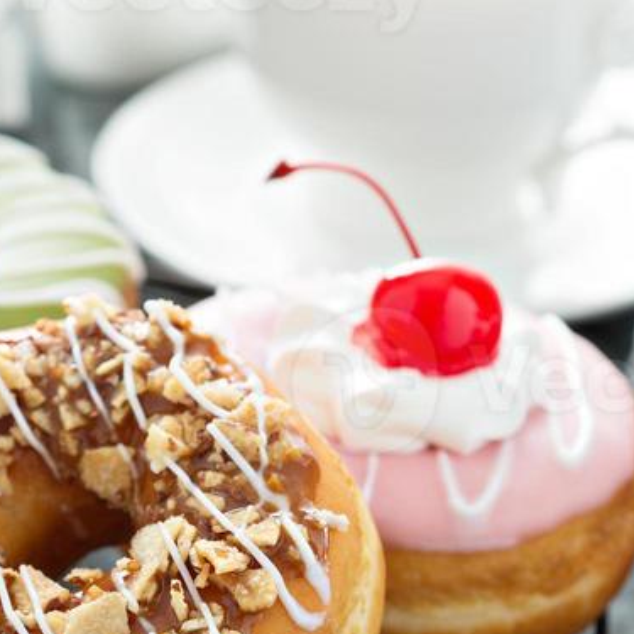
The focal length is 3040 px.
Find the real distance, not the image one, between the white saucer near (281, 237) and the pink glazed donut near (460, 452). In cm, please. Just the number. 15
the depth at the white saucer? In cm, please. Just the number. 69
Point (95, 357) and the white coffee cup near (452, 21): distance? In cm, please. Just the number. 14
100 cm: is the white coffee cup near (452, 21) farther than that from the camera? nope
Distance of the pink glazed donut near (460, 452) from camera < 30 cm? nope
